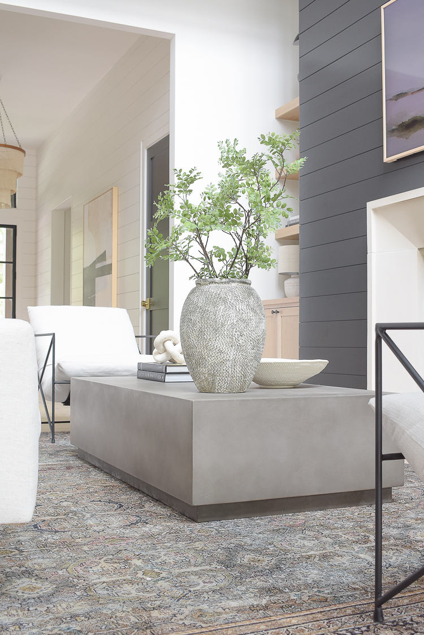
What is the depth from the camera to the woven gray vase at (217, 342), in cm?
197.2
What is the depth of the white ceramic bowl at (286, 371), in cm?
215.4
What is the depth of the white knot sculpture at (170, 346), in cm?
278.7
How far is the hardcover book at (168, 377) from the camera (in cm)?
257.2
